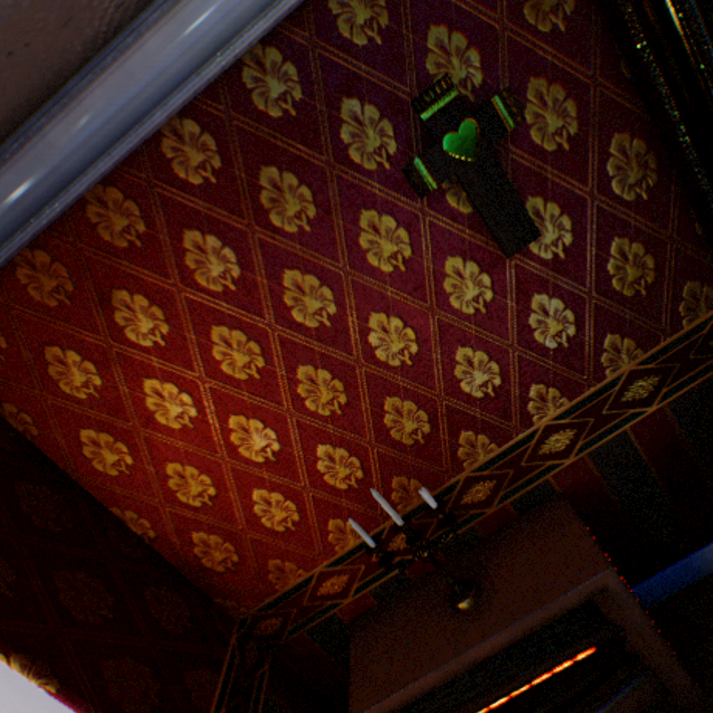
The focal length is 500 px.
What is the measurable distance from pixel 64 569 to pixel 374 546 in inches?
44.8

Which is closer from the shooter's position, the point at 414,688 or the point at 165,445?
the point at 414,688

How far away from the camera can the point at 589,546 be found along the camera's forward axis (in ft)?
5.94

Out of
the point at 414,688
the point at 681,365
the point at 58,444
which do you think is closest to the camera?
the point at 414,688

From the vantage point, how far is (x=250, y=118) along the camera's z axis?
176cm

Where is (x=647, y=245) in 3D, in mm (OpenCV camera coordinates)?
(1122, -421, 1851)

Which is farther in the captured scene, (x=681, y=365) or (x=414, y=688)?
(x=681, y=365)

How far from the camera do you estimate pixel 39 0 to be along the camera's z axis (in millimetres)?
1271

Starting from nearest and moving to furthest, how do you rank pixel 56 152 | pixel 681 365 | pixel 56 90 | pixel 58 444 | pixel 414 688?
pixel 56 90, pixel 56 152, pixel 414 688, pixel 681 365, pixel 58 444

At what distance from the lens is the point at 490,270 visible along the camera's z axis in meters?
1.89

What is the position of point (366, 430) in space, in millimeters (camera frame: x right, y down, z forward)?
(51, 318, 2086)

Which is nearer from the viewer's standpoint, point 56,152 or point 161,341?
point 56,152

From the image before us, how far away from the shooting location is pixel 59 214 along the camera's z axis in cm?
183

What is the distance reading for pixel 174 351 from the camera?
200 centimetres

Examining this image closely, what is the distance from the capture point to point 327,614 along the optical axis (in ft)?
7.80

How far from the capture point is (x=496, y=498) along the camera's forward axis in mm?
2181

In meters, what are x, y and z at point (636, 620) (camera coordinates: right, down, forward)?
(1.07, 1.01, 1.75)

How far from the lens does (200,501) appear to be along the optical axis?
219 cm

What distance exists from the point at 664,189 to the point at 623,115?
1.02 feet

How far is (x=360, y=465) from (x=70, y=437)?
1191 millimetres

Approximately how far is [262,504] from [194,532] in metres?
0.34

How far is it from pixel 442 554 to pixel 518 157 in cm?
173

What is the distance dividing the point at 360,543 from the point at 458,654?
2.10 ft
